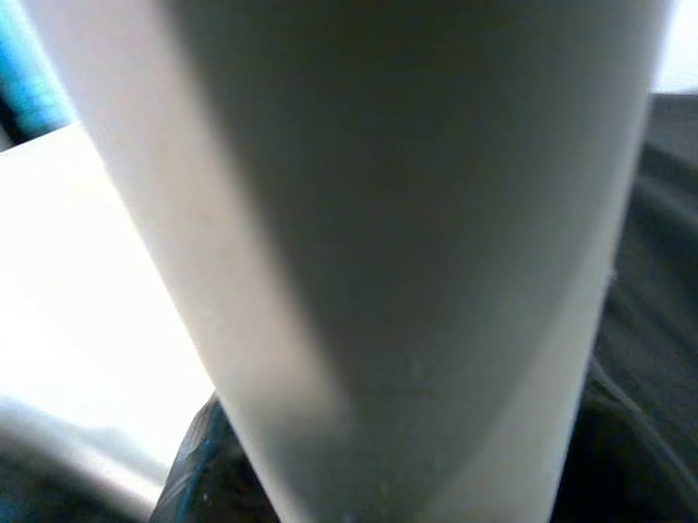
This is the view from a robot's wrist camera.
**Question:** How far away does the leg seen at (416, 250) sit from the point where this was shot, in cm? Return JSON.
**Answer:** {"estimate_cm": 5}

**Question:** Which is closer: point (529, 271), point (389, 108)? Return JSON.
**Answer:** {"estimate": "point (389, 108)"}

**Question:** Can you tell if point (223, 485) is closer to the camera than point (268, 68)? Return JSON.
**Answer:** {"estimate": false}

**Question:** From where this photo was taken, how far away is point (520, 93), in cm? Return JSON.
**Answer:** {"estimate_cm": 5}

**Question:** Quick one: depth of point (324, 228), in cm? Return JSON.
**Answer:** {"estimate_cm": 5}

